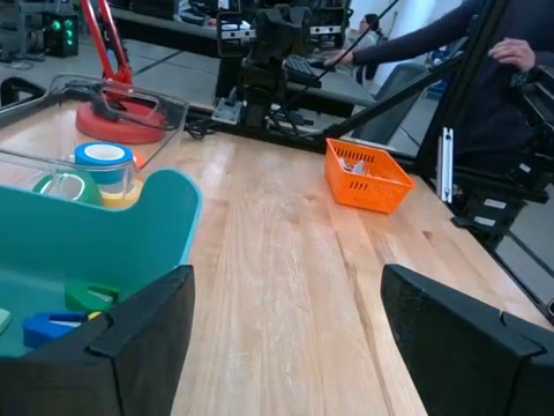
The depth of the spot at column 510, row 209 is 80.7cm.
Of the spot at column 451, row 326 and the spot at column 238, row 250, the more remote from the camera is the spot at column 238, row 250.
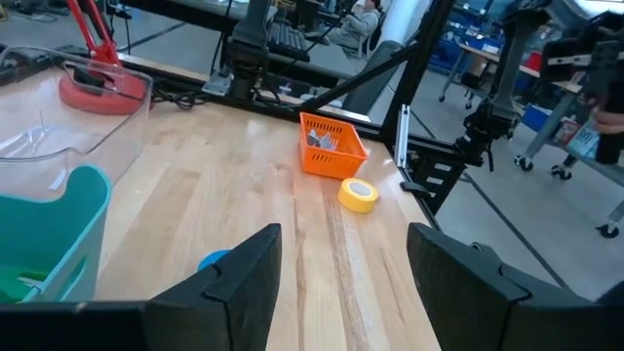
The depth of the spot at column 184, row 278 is 30.6cm.
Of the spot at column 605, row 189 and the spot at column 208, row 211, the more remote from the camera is the spot at column 605, row 189.
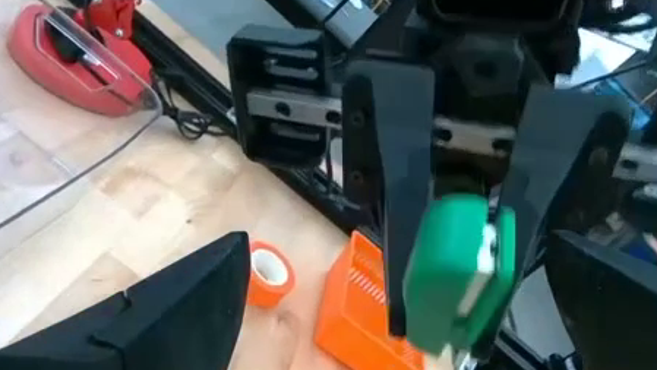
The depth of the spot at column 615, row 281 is 8.0cm.
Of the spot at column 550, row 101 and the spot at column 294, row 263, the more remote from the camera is the spot at column 294, row 263.
